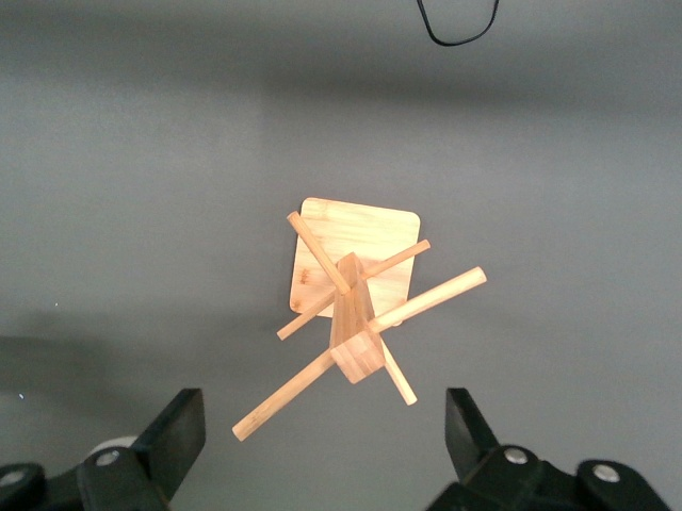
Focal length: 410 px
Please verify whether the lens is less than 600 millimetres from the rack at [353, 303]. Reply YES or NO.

YES

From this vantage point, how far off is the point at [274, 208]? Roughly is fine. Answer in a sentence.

It's about 575 millimetres away.

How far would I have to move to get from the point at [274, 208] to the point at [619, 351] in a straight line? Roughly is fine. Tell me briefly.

549 millimetres

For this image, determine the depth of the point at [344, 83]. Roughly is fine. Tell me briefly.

Somewhere near 556 millimetres.

